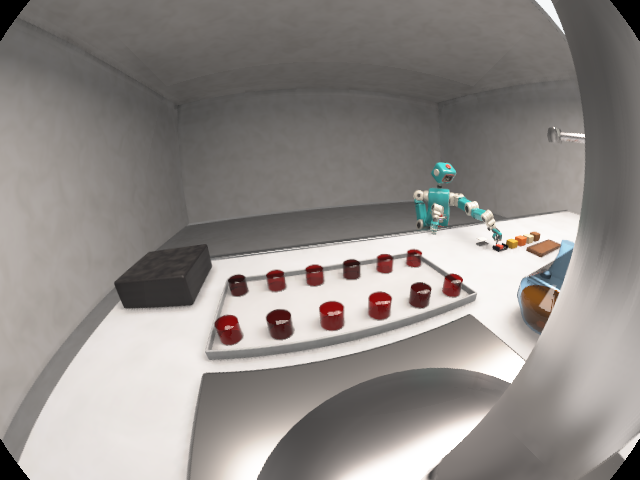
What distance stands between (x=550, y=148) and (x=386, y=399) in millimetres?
6385

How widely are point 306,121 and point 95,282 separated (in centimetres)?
631.7

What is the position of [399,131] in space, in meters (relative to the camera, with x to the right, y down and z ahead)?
(2.645, -3.610, 6.646)

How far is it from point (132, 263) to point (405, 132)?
8.258 m

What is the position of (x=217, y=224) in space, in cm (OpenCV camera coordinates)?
(-276.9, -41.9, 569.7)

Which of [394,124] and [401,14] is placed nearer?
[401,14]

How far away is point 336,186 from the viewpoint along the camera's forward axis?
681.8 cm

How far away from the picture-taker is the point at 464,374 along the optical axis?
31.8cm

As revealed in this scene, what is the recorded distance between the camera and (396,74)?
448.4 centimetres

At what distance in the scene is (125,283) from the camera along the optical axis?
0.642 m

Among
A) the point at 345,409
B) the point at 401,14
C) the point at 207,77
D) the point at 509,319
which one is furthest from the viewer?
the point at 207,77

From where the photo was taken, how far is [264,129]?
5.844 meters

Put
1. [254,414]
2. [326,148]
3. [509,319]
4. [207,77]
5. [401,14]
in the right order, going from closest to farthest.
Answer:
[254,414] < [509,319] < [401,14] < [207,77] < [326,148]

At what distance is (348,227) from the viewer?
461.0 cm

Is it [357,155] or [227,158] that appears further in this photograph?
[357,155]

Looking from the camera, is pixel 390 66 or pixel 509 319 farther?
pixel 390 66

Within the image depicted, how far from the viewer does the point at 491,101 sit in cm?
430.6

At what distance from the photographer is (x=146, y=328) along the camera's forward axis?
584 mm

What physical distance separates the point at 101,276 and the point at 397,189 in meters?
8.035

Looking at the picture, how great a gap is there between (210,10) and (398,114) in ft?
21.046

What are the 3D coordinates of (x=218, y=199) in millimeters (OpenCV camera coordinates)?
(-3000, -1197, 6180)

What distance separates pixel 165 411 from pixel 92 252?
330.8 centimetres

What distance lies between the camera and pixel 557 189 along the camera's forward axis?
10.064ft
